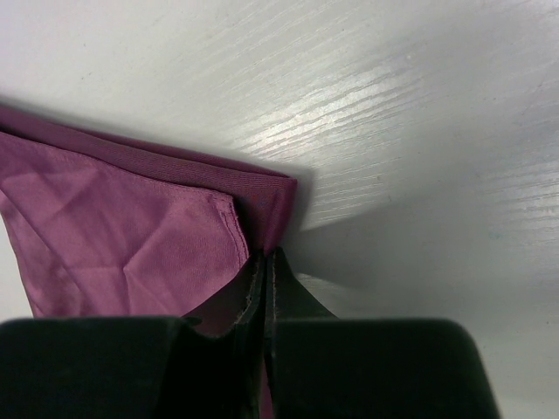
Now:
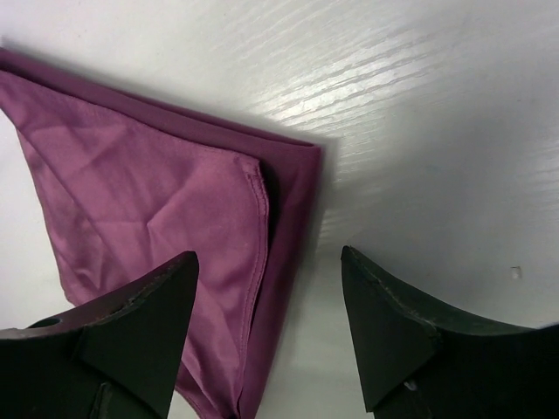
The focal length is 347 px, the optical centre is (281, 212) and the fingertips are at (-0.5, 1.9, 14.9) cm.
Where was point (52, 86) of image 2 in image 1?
[20, 134]
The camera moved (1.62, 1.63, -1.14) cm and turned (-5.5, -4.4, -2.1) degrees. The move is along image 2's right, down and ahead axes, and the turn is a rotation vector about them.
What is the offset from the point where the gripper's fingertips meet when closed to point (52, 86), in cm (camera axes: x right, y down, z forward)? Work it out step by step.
Match in image 1: (20, 134)
Lens distortion: small
Without the rotation = (20, 134) rotated by (5.5, 4.4, 2.1) degrees = (57, 94)
Disparity in y = 94 - 86 = 8 px, too small to triangulate
Depth ≈ 20.5 cm
Right of the camera ≈ -13.7 cm
Down from the camera ≈ -7.5 cm
Offset = (right, down, depth) - fingertips = (-13.7, -7.5, 20.5) - (-0.5, 1.9, 14.9) = (-13.2, -9.4, 5.6) cm
Between the fingers? no
